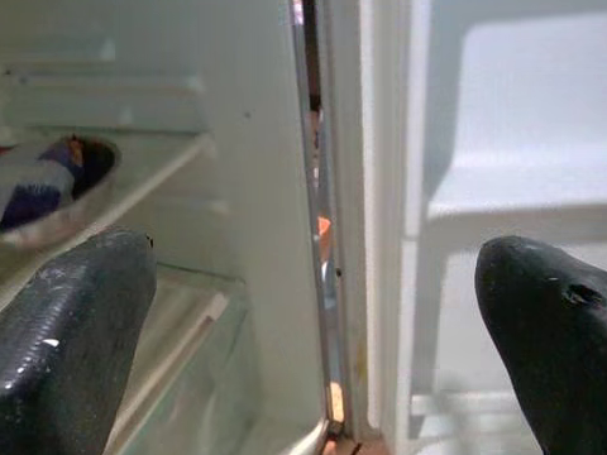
What's the distance between point [223, 349] and point [361, 4]? Answer in inches. 14.7
For point [223, 349] and point [152, 370], how much farther from the camera is the first? Answer in inches. 4.3
From where the camera stands, is point [148, 411] or point [286, 235] closer? point [148, 411]
which of point [262, 290] and point [0, 321] does the camera see from farther away point [262, 290]
What's the camera depth reading for point [361, 4]? Answer in inches. 14.4
how far away is point [262, 290] from point [152, 370]
Answer in inches. 6.7
